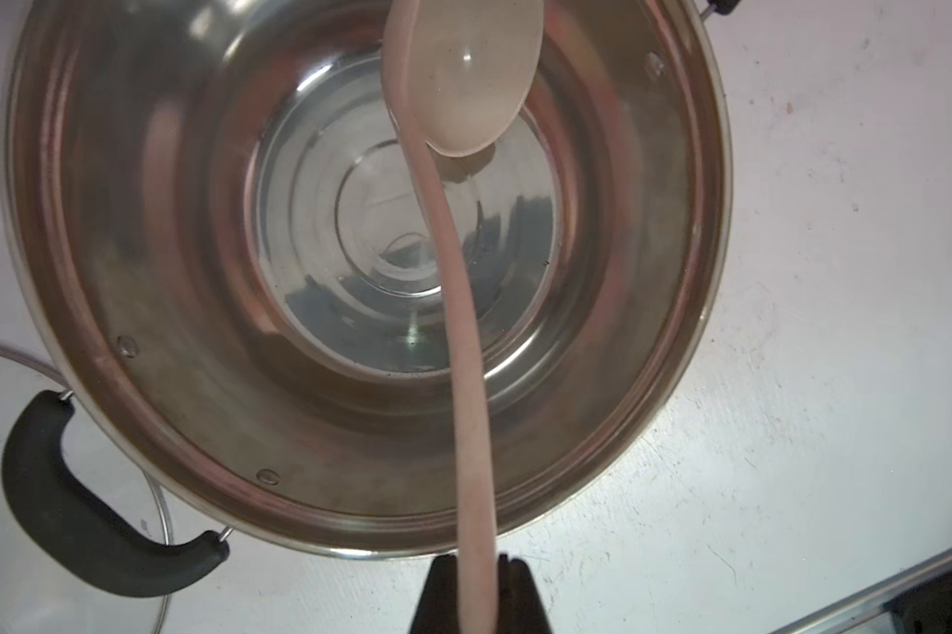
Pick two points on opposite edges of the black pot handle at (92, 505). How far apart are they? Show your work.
Real size ≈ 7.8 cm
Endpoints: (11, 431), (181, 588)
Size in pixels = sqrt((181 - 11)^2 + (588 - 431)^2) = 231 px
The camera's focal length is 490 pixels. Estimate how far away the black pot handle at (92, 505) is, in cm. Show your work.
Depth = focal length * real size / size in pixels = 490 * 7.8 / 231 = 16.5 cm
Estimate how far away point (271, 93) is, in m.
0.26
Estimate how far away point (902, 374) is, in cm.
34.7
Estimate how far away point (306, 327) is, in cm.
29.8
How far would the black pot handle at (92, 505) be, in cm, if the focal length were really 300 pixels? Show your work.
Depth = focal length * real size / size in pixels = 300 * 7.8 / 231 = 10.1 cm
